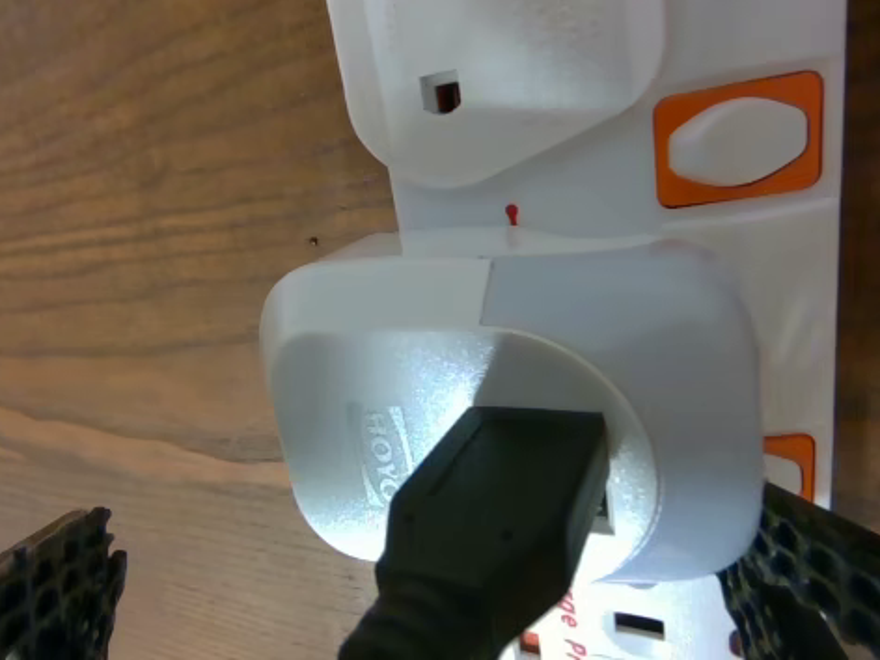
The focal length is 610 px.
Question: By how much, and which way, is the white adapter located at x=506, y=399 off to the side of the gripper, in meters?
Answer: 0.014 meters to the right.

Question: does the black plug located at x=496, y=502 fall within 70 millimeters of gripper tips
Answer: yes

